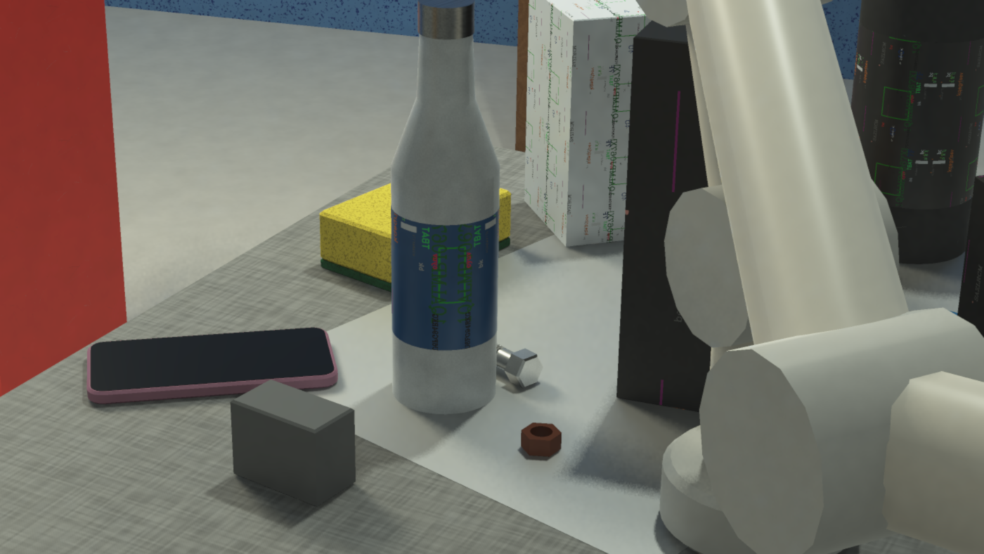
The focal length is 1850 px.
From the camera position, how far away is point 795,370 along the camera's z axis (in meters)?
0.618

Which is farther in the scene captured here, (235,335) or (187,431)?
(235,335)

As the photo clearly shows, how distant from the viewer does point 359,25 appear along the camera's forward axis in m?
3.992

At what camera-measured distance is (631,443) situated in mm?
1014

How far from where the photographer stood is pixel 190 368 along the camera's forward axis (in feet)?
3.512

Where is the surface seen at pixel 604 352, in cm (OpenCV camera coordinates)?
(6.8, 4.6, 111.7)

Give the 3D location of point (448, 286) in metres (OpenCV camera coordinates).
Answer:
(-0.024, 0.005, 1.010)

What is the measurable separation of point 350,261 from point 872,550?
1.415 ft

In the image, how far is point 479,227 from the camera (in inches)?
39.50

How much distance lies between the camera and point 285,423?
93.9 cm

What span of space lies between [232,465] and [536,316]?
256 millimetres

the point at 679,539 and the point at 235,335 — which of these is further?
the point at 235,335

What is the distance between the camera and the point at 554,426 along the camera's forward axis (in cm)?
100.9

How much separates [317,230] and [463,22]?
1.156ft

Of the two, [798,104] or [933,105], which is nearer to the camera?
[798,104]

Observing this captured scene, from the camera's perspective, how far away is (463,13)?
0.967 meters

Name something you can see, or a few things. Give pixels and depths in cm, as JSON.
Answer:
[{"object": "phone", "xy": [208, 365], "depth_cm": 107.5}, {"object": "block", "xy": [293, 442], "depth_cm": 94.0}]

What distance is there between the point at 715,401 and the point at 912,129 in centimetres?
60.4
